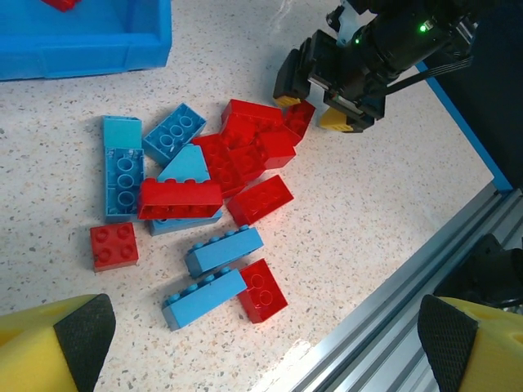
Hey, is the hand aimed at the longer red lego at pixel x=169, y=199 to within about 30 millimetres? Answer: no
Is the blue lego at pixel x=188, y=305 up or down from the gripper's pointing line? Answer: down
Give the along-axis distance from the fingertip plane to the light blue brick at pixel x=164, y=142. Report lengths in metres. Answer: roughly 0.229 metres
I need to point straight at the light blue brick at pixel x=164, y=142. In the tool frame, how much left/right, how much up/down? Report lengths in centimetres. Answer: 9.9 centimetres to the left; 2.1 centimetres down
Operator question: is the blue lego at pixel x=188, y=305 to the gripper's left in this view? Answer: yes
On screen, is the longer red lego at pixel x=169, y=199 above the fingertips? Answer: yes
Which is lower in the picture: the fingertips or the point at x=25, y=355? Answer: the point at x=25, y=355
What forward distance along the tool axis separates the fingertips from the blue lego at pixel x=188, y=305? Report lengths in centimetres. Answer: roughly 10.8 centimetres
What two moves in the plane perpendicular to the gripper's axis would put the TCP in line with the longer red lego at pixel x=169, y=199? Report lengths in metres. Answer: 0.074 metres to the left; 0.040 metres down
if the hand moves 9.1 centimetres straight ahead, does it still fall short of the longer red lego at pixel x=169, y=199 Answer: yes
